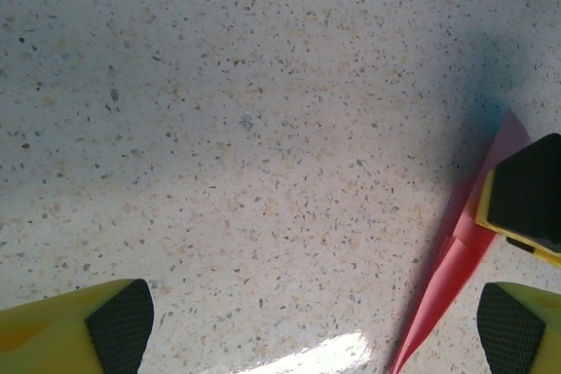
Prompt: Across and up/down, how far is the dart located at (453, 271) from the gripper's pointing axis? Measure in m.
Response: right by 0.092, down by 0.105

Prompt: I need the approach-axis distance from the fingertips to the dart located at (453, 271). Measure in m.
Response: 0.123

